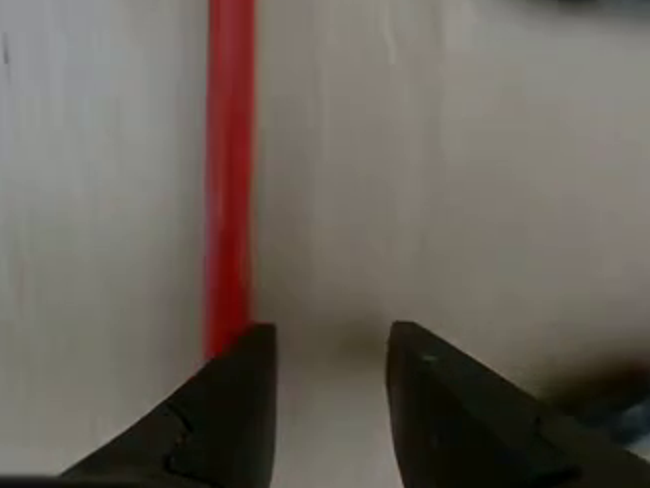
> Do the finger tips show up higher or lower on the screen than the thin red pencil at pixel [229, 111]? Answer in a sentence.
In the picture, the finger tips appear lower than the thin red pencil at pixel [229, 111].
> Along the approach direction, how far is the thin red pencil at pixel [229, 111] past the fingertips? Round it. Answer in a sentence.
Ignoring sideways offset, the thin red pencil at pixel [229, 111] is ahead of the fingertips along the tool axis by 1 centimetre.
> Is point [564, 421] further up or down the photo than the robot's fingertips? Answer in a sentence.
In the photo, point [564, 421] appears further down.
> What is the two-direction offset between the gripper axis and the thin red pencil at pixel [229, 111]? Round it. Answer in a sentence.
The sideways and vertical offset from the gripper's axis to the thin red pencil at pixel [229, 111] is 2 centimetres left and 4 centimetres up.
